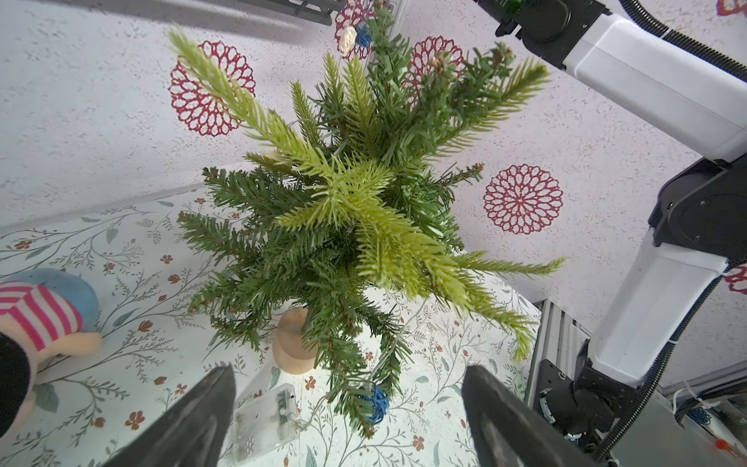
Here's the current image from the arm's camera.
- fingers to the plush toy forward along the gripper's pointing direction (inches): 6
